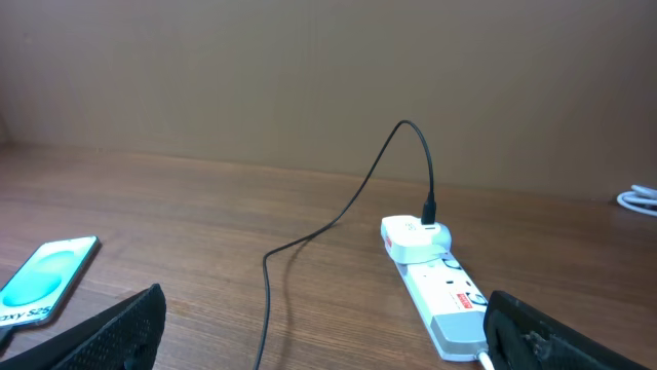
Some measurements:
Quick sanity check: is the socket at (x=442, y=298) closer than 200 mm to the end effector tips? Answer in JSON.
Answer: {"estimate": false}
